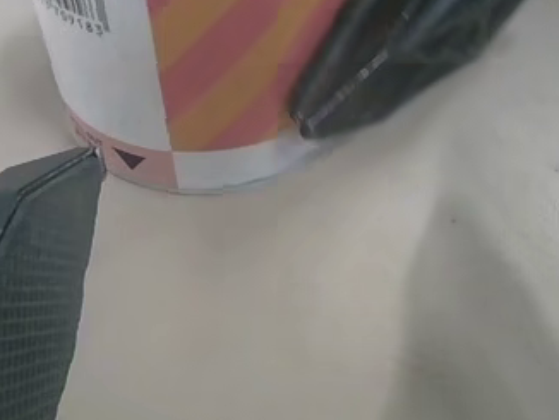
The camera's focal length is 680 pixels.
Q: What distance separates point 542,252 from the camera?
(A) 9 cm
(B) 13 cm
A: (B) 13 cm
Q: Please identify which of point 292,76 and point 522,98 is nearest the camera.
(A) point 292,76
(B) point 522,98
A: (A) point 292,76
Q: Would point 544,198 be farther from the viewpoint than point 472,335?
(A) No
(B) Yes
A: (B) Yes
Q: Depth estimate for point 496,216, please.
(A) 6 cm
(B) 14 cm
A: (B) 14 cm
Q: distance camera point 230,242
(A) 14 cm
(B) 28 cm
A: (A) 14 cm
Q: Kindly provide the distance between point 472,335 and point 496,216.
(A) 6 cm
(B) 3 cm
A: (B) 3 cm
